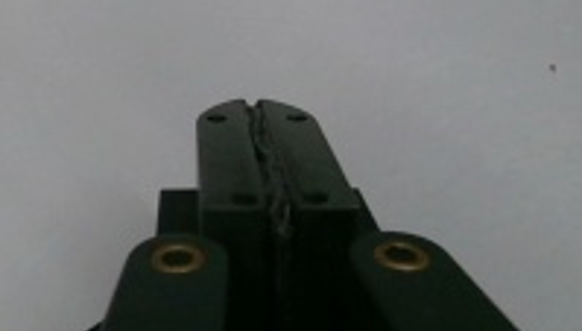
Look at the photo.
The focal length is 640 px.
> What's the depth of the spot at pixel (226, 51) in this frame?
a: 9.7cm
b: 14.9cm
b
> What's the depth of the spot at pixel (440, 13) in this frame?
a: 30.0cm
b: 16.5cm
b
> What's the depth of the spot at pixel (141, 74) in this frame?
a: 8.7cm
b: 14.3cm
b
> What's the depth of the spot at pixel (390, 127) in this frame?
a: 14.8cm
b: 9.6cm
a
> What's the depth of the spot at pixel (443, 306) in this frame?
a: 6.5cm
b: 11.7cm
a
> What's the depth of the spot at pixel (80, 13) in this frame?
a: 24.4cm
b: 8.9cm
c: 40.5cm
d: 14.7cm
d
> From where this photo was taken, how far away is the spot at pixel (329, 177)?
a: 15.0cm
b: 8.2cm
b
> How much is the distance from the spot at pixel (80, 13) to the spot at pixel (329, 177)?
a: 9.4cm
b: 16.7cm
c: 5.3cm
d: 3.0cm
a
